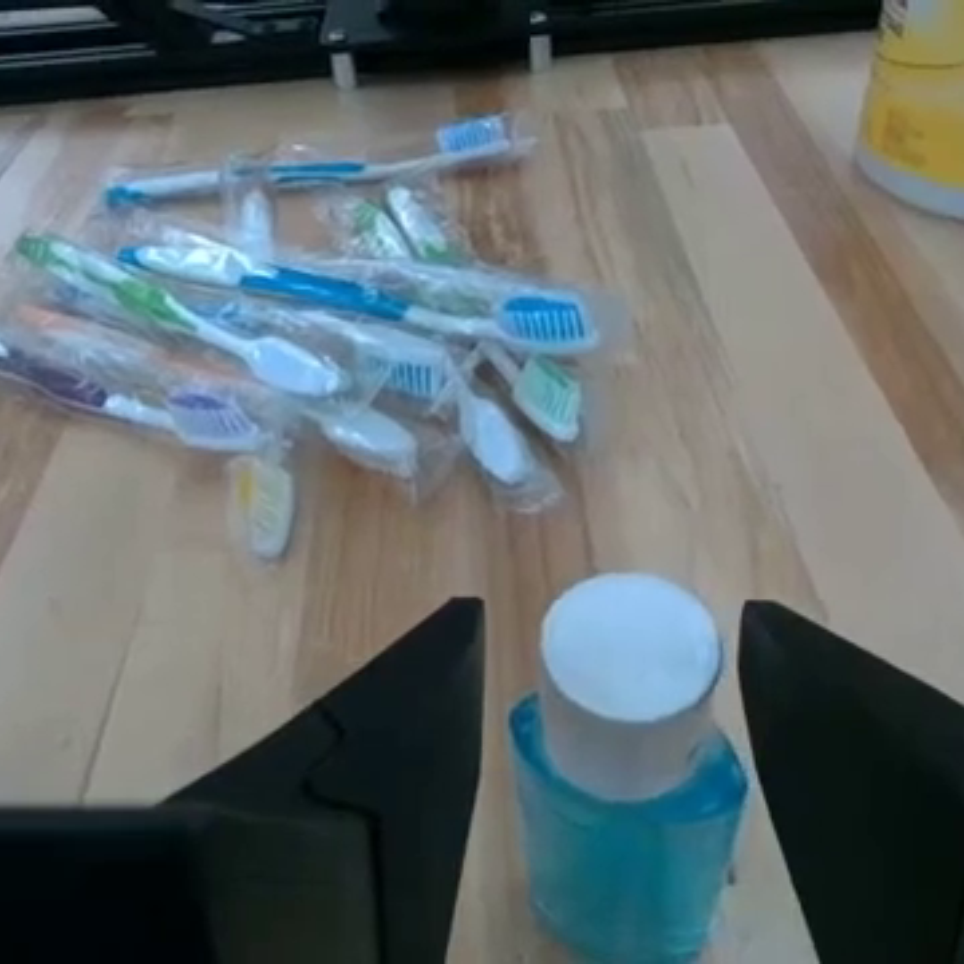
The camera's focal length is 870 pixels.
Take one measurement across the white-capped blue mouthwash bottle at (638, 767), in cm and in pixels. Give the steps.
True size ≈ 3.0 cm
Edge pixels: (518, 782), (733, 757)
Size in pixels = √((733 - 518)² + (782 - 757)²) = 216 px
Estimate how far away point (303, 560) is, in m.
0.235
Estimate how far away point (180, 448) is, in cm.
26.9
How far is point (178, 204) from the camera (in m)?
0.385
